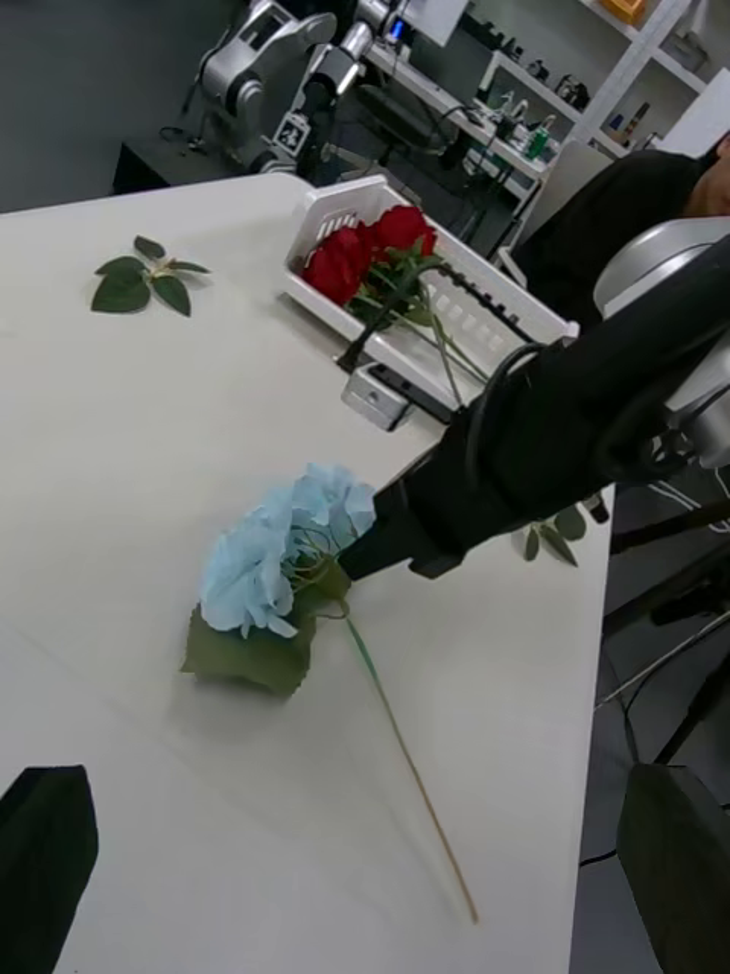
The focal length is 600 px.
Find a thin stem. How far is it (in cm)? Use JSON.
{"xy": [358, 641], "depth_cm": 45.4}
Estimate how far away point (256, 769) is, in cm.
35.6
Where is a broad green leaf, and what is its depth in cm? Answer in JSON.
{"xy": [174, 292], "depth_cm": 62.1}
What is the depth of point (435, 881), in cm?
36.6
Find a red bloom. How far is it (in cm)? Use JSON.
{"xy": [402, 229], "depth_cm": 75.7}
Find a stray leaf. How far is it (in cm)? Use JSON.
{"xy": [120, 292], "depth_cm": 57.6}
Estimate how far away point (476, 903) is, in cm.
36.9
